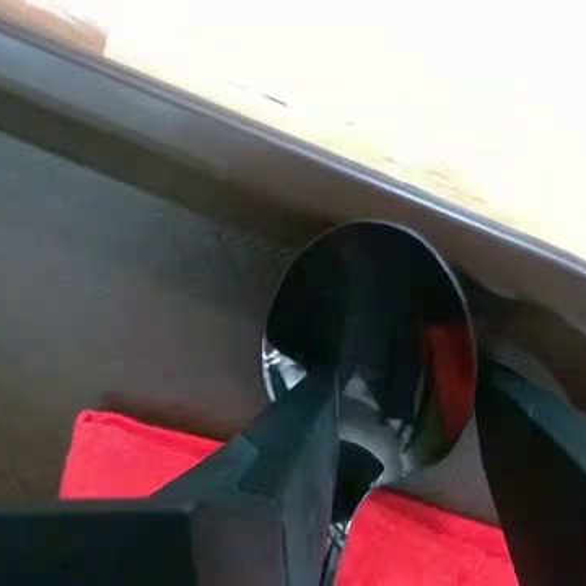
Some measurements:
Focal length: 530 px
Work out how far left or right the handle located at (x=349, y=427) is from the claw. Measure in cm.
Best guess: 1.2 centimetres to the left.
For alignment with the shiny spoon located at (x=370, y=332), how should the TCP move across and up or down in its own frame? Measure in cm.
0.8 centimetres to the left and 1.5 centimetres up.
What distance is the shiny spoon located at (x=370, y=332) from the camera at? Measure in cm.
9.9 centimetres.
